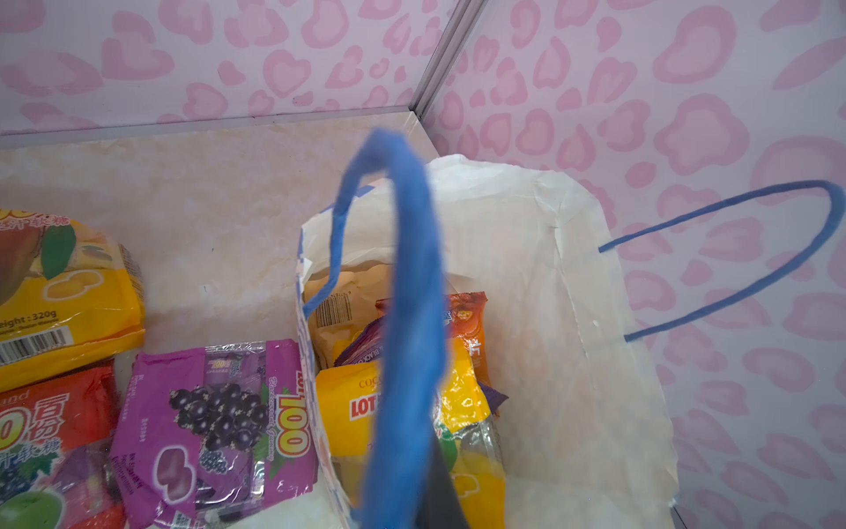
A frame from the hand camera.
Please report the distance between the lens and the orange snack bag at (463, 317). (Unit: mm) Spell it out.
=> Three hundred twenty-nine millimetres
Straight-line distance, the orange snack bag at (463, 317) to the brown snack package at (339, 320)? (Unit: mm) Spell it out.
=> One hundred forty-one millimetres
